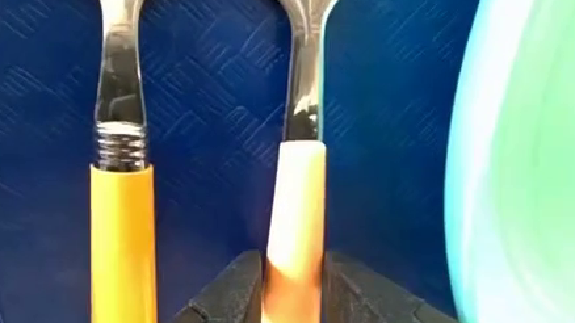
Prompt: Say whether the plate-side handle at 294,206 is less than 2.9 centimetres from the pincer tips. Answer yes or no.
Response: Yes

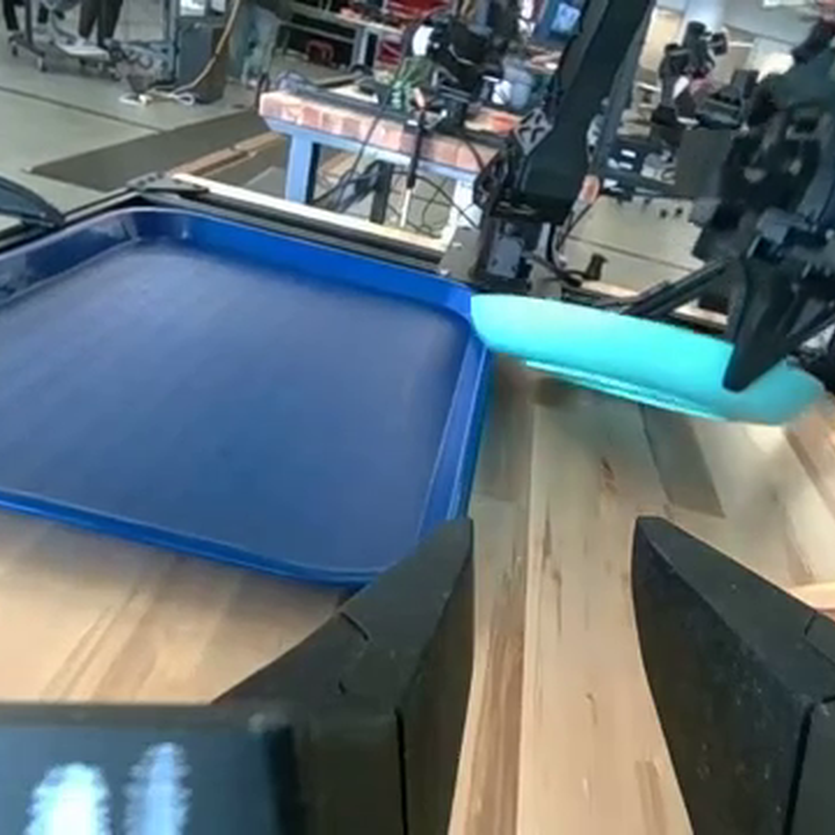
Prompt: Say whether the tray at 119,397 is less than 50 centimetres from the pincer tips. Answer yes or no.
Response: Yes

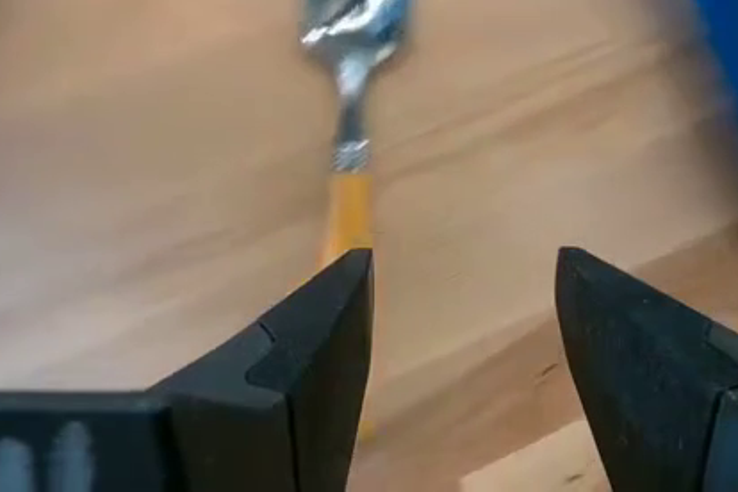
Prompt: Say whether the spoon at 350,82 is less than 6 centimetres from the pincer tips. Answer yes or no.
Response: No

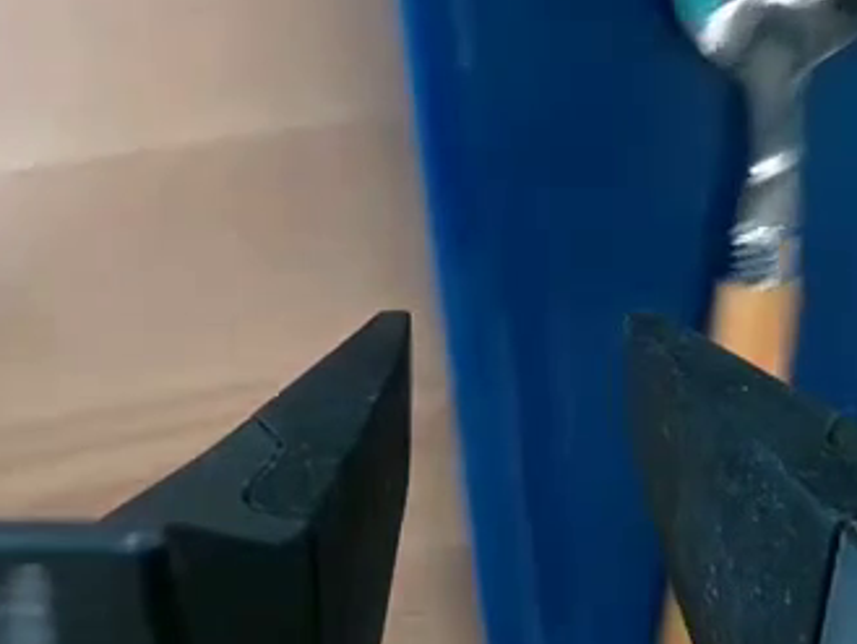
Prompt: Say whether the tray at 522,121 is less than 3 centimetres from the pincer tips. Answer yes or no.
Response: No

